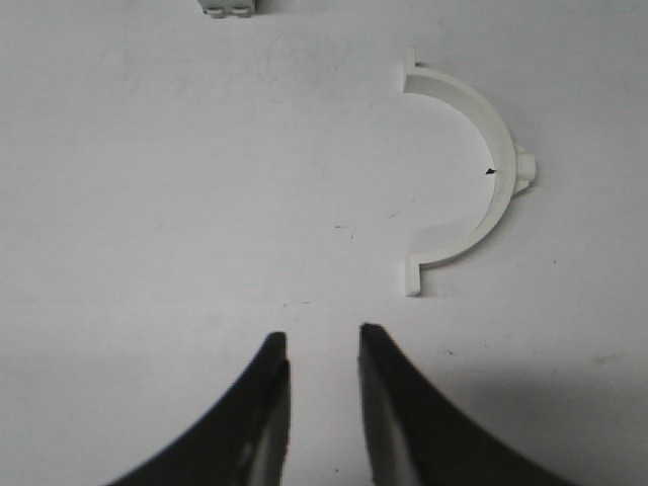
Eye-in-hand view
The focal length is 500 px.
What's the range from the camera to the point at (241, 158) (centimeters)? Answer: 31.3 cm
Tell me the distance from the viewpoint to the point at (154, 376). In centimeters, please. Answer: 28.2 cm
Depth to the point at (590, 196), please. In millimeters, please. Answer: 295 mm
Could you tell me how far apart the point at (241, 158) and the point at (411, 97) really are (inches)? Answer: 4.5 in
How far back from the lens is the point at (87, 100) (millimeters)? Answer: 329 mm
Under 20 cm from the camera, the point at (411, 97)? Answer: No
